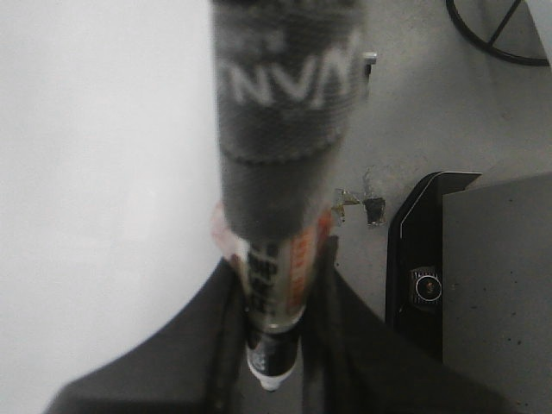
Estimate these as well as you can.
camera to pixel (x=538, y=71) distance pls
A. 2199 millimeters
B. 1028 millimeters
B
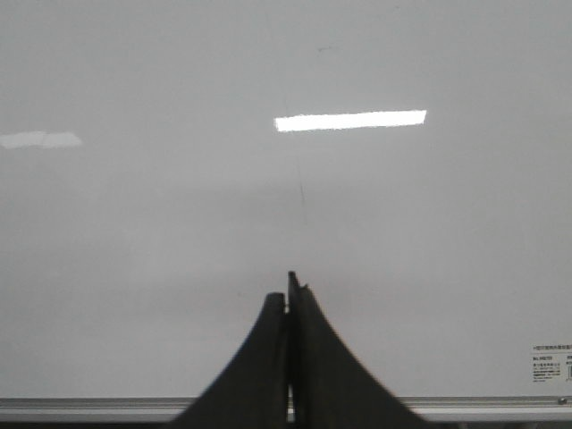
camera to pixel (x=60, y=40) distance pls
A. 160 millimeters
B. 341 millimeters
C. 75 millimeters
B
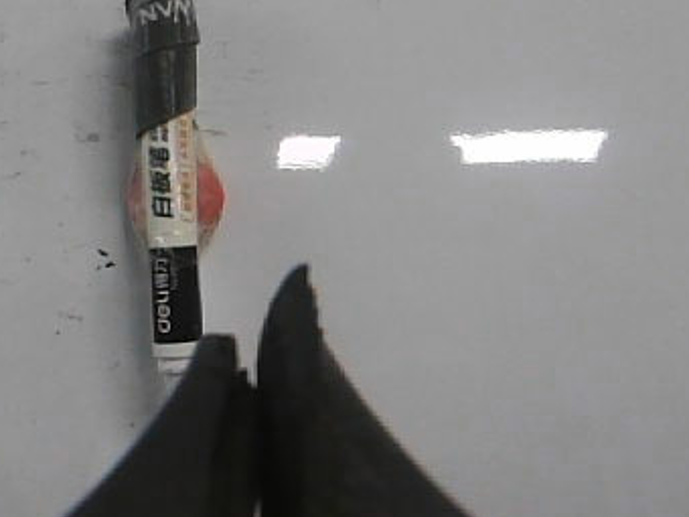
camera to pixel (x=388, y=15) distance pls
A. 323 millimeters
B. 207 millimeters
A
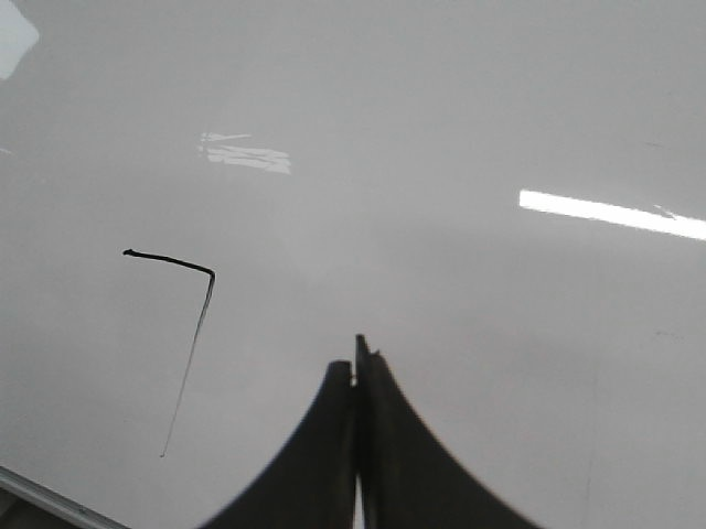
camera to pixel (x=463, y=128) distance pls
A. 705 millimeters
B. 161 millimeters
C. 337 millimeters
C
